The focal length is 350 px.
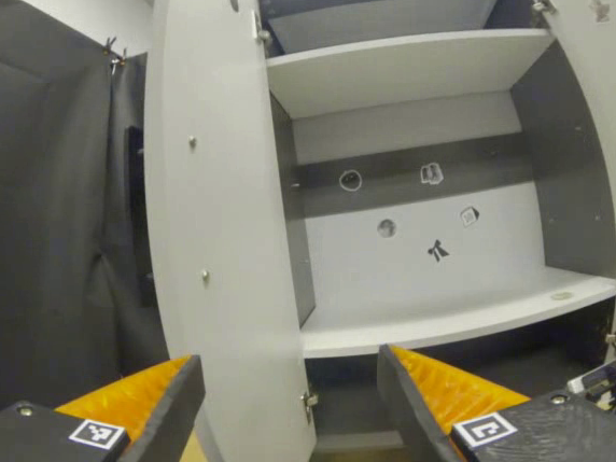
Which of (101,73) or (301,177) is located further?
(101,73)

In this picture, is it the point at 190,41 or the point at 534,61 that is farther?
the point at 534,61

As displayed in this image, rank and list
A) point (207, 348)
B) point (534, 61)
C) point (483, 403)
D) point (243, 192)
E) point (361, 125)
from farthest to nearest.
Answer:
point (361, 125) > point (534, 61) > point (243, 192) > point (207, 348) > point (483, 403)

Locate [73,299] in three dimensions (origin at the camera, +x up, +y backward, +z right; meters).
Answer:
(-0.254, -0.812, -0.661)

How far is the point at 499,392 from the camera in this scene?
3.84 inches

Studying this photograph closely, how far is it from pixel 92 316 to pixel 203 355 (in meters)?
0.892

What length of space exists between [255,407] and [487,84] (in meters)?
0.700

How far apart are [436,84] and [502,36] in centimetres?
18.0

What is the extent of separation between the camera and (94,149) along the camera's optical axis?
100.9 cm

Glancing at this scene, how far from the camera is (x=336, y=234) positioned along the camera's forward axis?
67.4 cm

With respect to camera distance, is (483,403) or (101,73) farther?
(101,73)

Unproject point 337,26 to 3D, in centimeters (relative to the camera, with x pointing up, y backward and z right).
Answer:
(47.5, -59.3, 6.9)

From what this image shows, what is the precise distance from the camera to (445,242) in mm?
625

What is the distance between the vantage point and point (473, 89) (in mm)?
581

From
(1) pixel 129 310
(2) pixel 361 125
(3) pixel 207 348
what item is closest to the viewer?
(3) pixel 207 348

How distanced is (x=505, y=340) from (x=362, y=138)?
0.556 meters

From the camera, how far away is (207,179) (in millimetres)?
244

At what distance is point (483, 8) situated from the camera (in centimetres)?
51.6

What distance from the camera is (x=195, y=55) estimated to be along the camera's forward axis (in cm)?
23.4

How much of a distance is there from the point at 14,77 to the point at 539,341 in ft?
5.134

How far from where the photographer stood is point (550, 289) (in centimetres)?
46.8

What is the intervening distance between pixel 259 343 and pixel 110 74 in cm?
143.3

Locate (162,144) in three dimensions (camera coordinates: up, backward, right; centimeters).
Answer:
(5.6, -18.6, -8.7)
